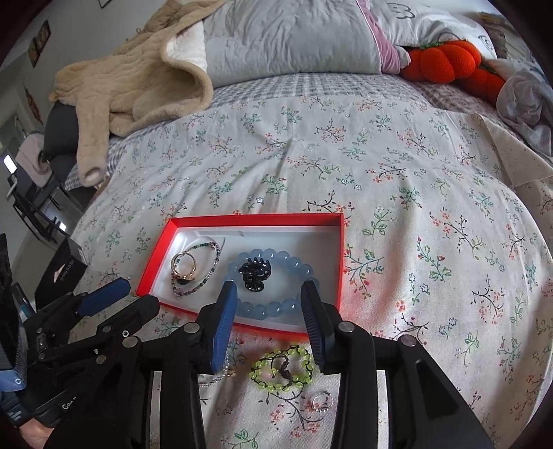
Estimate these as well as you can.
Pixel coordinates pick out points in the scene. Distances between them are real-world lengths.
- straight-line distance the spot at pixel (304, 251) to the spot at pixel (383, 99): 14.8 inches
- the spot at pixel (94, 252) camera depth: 12.0 inches
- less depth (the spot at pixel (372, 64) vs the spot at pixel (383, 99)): The spot at pixel (383, 99)
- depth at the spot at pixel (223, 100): 18.3 inches
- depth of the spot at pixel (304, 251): 6.5 inches
